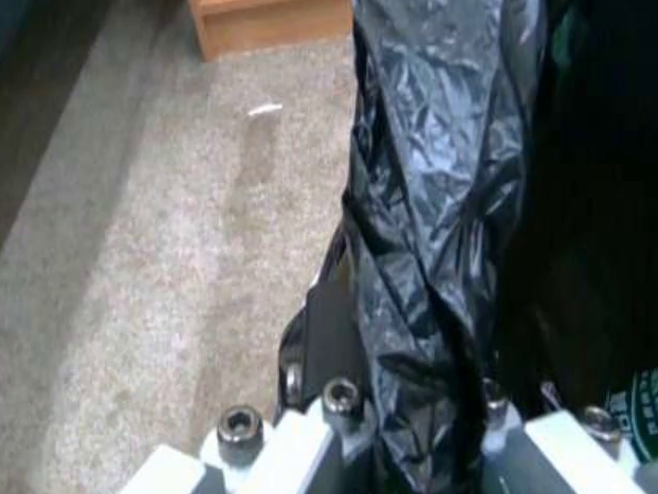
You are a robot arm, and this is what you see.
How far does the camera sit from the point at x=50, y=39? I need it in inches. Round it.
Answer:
Roughly 39 inches from the viewpoint.
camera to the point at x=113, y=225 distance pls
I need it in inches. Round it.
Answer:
Maybe 26 inches.
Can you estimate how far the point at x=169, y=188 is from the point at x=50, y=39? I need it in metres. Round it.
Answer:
Estimated: 0.49 metres.
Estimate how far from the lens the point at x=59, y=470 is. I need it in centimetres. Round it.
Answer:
It's about 50 centimetres away.
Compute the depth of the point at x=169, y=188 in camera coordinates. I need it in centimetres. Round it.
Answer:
Close to 69 centimetres.
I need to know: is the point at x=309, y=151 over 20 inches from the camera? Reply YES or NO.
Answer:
YES
